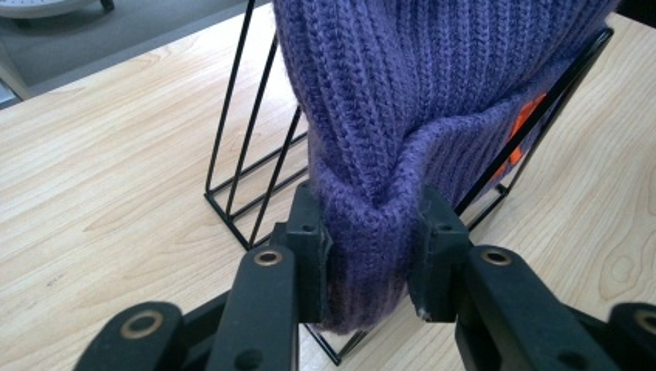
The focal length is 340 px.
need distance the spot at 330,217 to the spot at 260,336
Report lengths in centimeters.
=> Best guess: 3.4 centimeters.
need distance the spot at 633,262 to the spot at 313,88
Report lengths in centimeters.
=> Best guess: 29.6 centimeters.
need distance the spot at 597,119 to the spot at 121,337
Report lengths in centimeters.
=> Best guess: 41.6 centimeters.
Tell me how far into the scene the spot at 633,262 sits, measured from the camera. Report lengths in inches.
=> Maybe 9.6 inches.
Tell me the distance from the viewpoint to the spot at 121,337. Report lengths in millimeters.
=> The spot at 121,337 sits about 52 millimeters away.
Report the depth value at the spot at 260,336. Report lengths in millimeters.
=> 50 millimeters from the camera.
